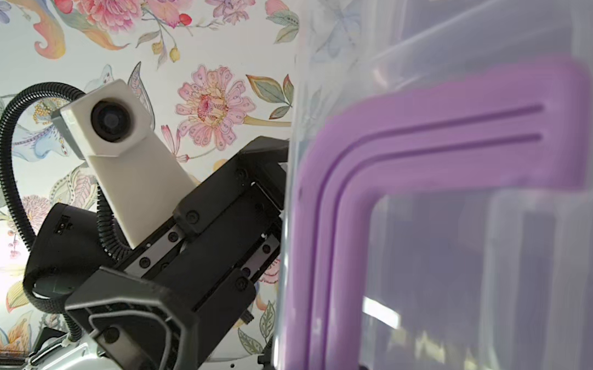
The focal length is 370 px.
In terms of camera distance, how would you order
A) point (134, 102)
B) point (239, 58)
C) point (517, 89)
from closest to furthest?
point (517, 89) < point (134, 102) < point (239, 58)

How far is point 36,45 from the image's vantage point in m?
0.67

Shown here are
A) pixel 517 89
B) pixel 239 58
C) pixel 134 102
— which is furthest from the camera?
pixel 239 58

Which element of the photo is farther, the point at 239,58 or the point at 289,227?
the point at 239,58

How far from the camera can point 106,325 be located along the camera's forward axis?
170 mm

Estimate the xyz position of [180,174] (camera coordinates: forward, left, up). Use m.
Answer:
(0.237, 0.073, 0.006)

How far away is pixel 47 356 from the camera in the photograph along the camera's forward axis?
0.44m

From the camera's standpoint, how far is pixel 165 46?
690mm

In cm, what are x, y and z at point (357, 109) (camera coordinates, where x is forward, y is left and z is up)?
(6.7, -1.1, 1.3)

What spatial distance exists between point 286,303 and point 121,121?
17.0 centimetres

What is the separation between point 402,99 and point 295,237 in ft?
0.10

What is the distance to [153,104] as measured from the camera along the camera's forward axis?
28.17 inches

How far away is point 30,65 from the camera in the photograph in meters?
0.68

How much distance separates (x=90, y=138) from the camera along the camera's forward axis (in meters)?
0.19

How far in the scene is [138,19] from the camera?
0.68m

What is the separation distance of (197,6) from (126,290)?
0.64 m

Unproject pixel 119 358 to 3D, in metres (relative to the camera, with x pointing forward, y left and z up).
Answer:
(0.174, 0.082, -0.075)

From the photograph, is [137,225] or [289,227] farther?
[137,225]

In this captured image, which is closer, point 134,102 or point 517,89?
point 517,89

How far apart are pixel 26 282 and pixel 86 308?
10.2 centimetres

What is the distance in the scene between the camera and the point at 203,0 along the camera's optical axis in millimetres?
676

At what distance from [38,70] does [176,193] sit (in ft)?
2.05
